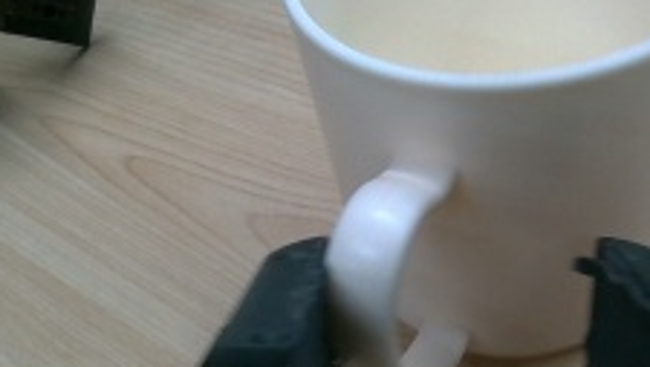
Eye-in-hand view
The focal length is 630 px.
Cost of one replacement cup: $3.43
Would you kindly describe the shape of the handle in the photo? The handle is a curved loop.
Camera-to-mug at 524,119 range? 82 mm.
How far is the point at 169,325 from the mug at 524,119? 134 mm.
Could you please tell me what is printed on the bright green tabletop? The tabletop is light wood-grained, not green.
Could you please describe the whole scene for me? A white mug stands on a light surface with a wood-grain pattern, its handle facing the camera. Dark gripper fingers reach in from the bottom of the view on either side of the mug. Part of a black object is visible in the top left corner.
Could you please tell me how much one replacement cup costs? One replacement cup costs $3.43.
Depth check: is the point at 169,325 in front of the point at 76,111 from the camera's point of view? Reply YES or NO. YES.
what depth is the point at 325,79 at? 98 mm.
